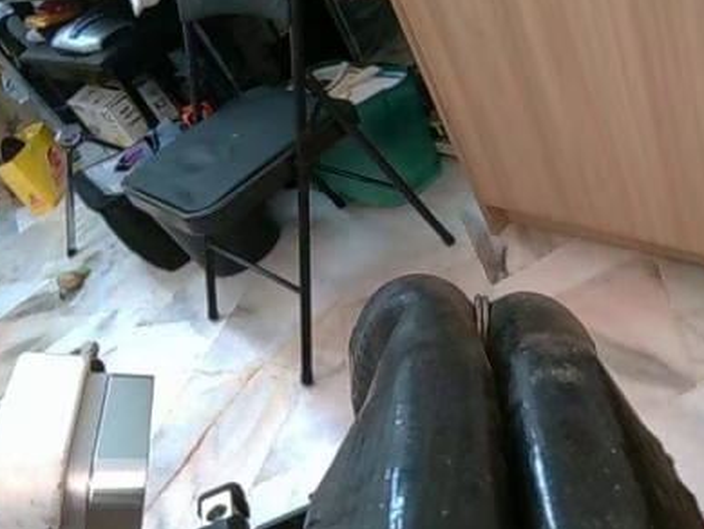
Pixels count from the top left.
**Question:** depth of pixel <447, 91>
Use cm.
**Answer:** ~136.0 cm

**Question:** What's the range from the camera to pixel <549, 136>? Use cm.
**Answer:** ~123.2 cm

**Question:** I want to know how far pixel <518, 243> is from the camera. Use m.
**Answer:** ~1.511 m

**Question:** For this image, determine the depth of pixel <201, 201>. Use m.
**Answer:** ~1.394 m

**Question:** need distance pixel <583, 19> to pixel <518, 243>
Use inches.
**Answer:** ~23.0 in

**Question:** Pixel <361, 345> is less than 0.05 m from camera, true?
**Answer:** Nope

